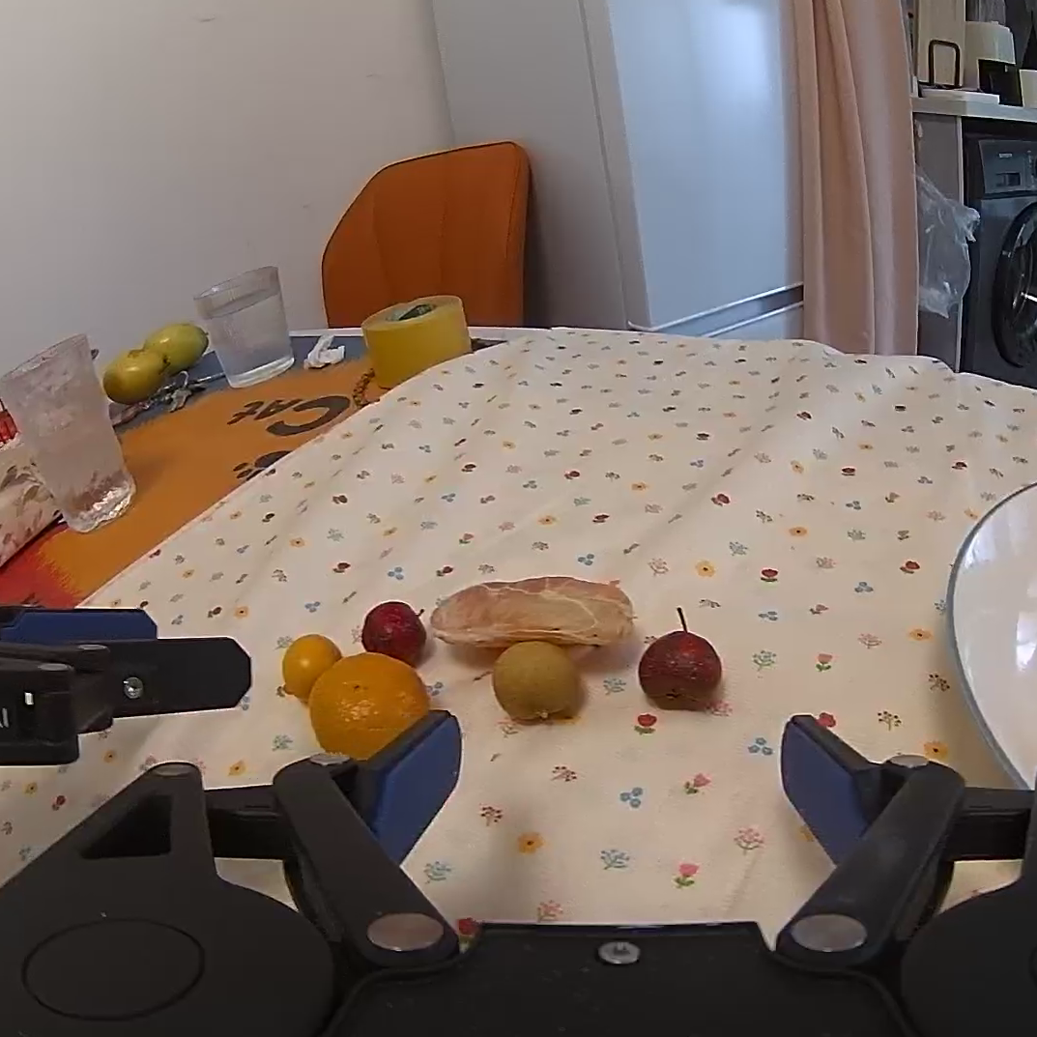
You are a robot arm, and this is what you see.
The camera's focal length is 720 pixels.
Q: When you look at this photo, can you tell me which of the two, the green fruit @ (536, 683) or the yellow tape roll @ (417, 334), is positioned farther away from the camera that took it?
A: yellow tape roll
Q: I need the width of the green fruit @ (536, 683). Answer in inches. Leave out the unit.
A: 1.1
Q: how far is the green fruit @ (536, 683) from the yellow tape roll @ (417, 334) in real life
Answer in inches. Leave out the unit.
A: 14.2
